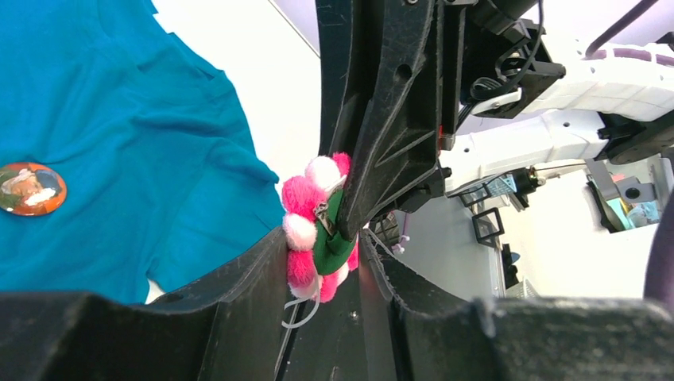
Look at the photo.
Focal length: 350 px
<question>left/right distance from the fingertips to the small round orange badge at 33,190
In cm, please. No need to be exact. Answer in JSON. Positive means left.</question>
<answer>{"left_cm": 22}</answer>
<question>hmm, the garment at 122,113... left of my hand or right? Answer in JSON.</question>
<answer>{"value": "left"}</answer>
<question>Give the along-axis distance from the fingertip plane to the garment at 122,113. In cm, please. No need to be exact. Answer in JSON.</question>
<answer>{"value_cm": 18}</answer>
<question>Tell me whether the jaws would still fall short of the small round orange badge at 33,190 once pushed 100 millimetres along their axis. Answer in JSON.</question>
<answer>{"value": false}</answer>
